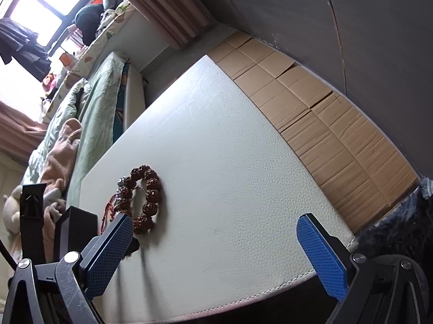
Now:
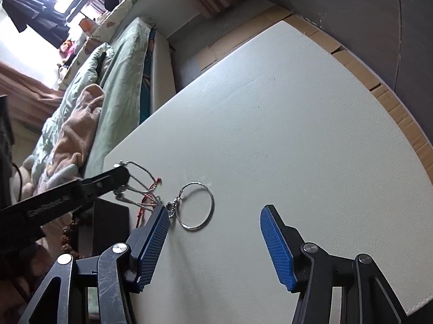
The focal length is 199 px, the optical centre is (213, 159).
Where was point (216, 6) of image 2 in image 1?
[183, 37]
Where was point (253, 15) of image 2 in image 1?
[218, 43]
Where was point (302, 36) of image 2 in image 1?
[215, 67]
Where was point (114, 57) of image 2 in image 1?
[91, 92]
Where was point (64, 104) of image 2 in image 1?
[48, 137]
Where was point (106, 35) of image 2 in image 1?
[85, 70]
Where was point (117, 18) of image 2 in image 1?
[94, 53]
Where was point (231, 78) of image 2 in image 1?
[164, 110]
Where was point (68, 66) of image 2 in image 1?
[50, 99]
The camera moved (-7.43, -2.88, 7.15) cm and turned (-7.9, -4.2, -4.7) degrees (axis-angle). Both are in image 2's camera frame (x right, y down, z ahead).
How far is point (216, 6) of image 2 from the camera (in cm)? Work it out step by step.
Same point in image 1: (183, 37)
Lens distortion: too large to triangulate
Depth by eye ~ 119.3 cm
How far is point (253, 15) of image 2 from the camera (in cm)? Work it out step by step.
Same point in image 1: (218, 43)
Lens distortion: too large to triangulate
Depth by eye ~ 106.3 cm
